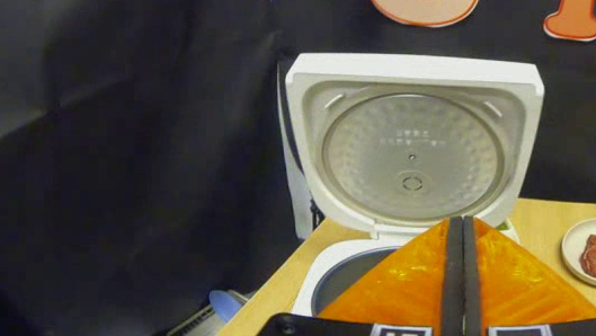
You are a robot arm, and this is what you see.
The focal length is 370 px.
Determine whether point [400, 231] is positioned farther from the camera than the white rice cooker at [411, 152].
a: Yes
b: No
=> a
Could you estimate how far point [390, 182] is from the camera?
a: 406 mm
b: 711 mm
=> a
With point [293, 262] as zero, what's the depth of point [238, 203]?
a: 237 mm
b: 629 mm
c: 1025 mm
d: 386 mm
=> d
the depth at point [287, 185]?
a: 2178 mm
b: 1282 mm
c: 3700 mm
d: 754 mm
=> b
